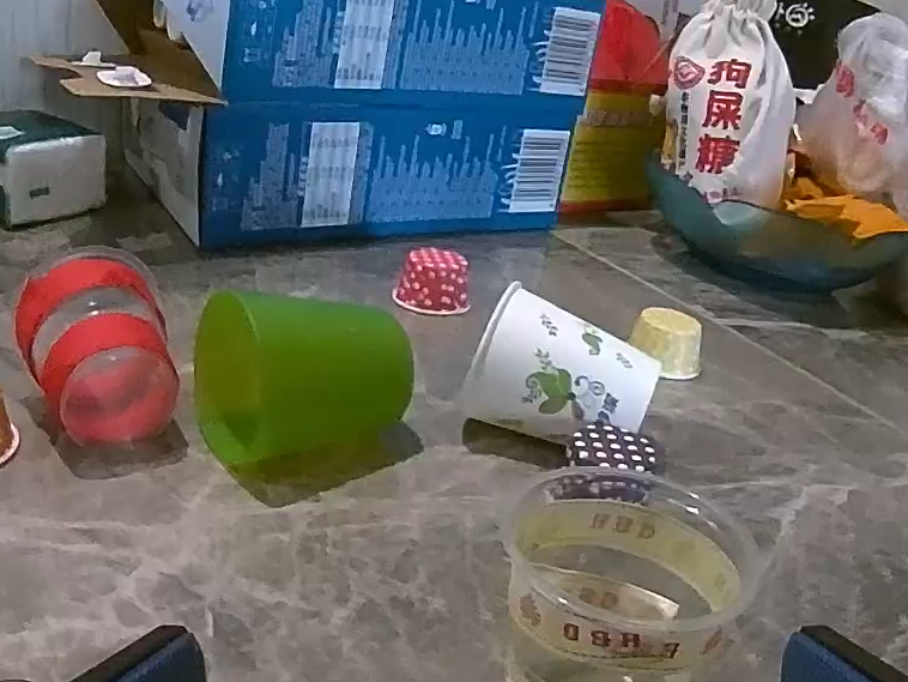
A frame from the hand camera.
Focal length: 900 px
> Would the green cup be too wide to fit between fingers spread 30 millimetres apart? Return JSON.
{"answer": true}
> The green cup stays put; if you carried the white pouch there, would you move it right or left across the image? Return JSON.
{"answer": "left"}
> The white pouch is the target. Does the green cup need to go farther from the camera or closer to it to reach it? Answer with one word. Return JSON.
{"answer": "farther"}
